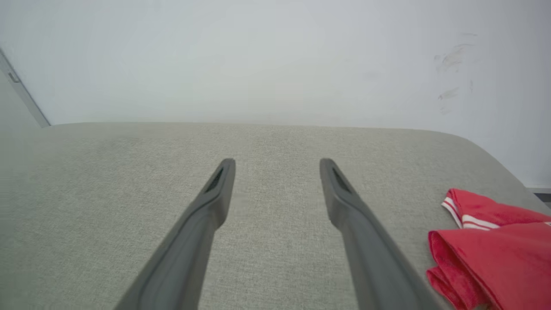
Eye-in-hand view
(1) Please determine whether pixel [91, 77] is closer to the camera than pixel [129, 234].
Solution: no
(2) At what distance from the camera does pixel [255, 33] appear?
Solution: Somewhere near 53.7 centimetres.
(3) From the camera, how far is pixel [317, 271]?
Solution: Roughly 20.0 centimetres from the viewpoint.
(4) How far back from pixel [229, 262] is pixel [129, 154] along the optical axis?
Solution: 17.0 centimetres farther.
